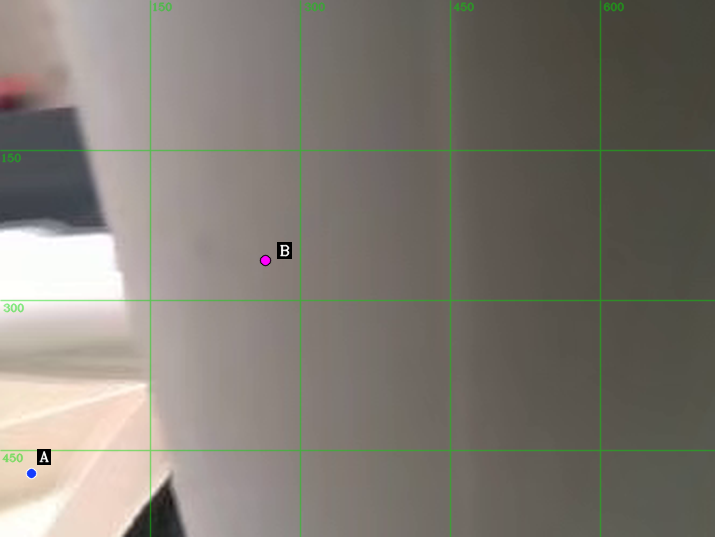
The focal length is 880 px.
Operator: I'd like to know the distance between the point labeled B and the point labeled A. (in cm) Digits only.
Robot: 25.4
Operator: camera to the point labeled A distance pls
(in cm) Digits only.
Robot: 27.4
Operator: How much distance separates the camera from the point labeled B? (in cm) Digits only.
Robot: 4.9
